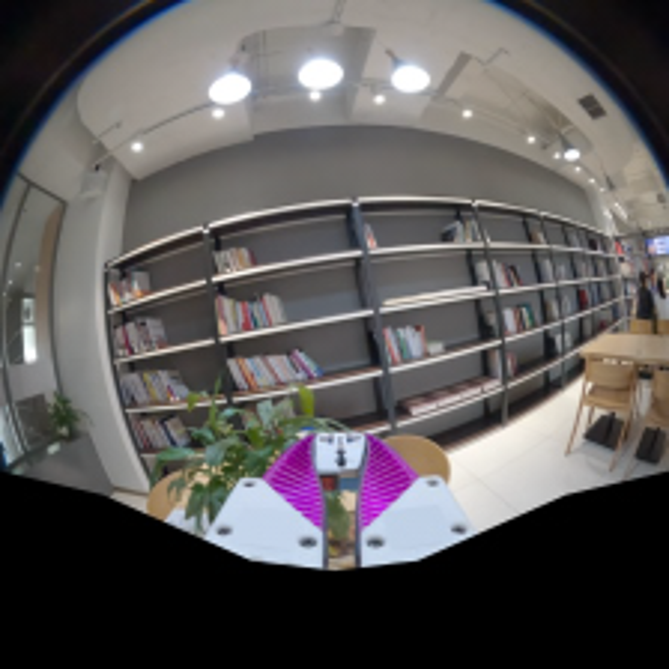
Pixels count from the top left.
How far is the spot at pixel column 192, row 288 from me, looking through this camera (feet)? Answer: 5.2 ft
Could you estimate how far the spot at pixel column 294, row 341 is from the camera (feet)? Answer: 6.5 ft
Report the depth value at the spot at pixel column 198, row 204. (Unit: feet) Answer: 6.2 ft
How long would a straight line from the spot at pixel column 198, row 204 to the spot at pixel column 407, row 291 be (feet)? Answer: 6.5 ft
